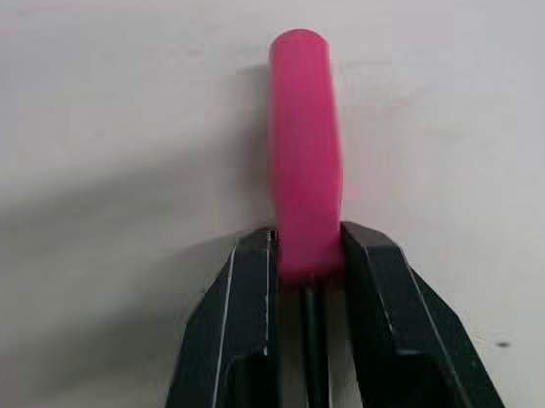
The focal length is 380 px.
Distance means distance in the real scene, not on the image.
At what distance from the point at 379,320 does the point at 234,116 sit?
9.0 centimetres

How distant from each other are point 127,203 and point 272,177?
0.148 ft

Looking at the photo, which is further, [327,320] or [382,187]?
[382,187]

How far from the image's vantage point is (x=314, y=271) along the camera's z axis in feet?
0.276

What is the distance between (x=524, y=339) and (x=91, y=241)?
0.114m

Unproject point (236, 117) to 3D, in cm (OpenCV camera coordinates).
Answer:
(-1.3, -3.0, 13.1)

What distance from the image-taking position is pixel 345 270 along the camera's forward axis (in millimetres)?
85

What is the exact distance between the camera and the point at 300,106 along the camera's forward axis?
0.353 ft

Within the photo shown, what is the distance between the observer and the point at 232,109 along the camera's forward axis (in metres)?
0.134

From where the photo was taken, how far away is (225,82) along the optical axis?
14.3cm

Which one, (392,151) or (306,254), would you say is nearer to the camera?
(306,254)

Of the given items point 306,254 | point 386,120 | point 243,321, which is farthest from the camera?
point 386,120

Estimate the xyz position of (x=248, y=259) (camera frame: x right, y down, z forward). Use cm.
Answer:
(-0.5, 1.1, 7.5)

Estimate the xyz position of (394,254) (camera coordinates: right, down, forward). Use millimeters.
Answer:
(23, 10, 72)

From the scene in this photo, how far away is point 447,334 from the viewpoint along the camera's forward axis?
0.061 m

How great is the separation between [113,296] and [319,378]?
5.7 cm

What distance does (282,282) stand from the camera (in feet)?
0.286

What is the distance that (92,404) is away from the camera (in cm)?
8.2

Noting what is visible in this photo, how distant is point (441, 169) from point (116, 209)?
9.8cm

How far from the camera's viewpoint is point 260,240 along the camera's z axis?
3.33 inches

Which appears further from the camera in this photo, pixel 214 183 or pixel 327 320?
pixel 214 183

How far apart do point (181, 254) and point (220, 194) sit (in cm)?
2.1

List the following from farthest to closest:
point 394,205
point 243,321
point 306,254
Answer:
point 394,205 > point 306,254 > point 243,321
